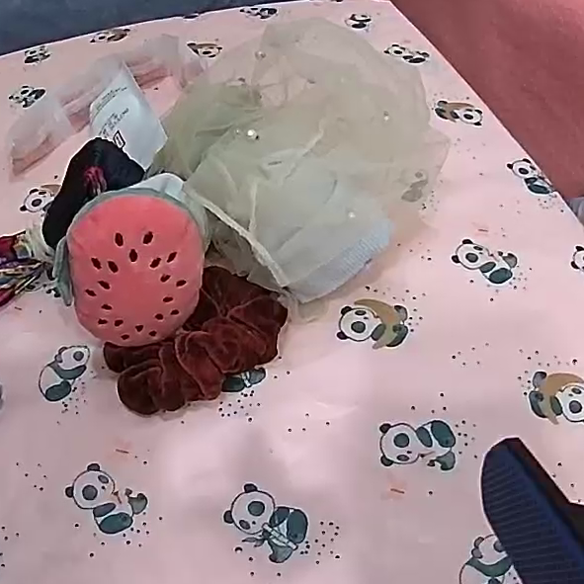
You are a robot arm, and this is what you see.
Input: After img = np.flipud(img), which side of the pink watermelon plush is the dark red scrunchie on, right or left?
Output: right
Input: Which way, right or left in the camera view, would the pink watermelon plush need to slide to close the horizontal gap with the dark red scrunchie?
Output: right
